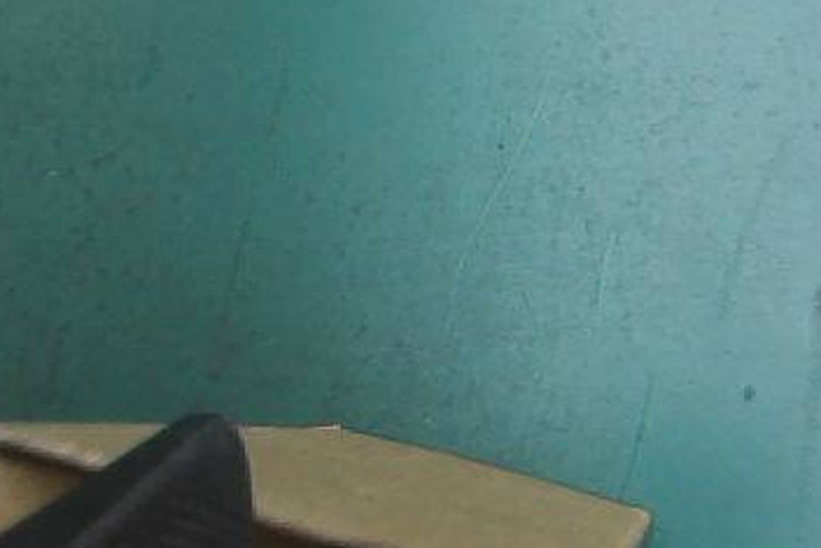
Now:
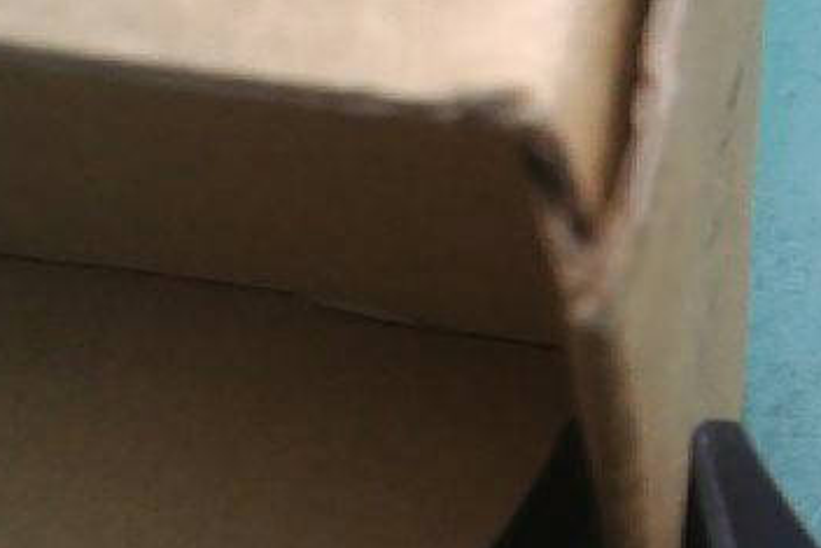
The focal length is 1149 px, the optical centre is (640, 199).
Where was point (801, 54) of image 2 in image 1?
out of view
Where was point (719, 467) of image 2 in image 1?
on the gripper
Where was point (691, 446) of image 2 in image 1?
on the gripper
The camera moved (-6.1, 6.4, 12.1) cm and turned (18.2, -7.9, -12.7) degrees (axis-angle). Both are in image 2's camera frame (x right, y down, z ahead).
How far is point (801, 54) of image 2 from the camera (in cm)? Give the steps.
In image 1: out of view, so can't triangulate
Depth ≈ 30.9 cm
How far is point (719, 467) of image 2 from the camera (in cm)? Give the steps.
In image 1: it moves with the camera, so can't triangulate
Depth ≈ 10.6 cm
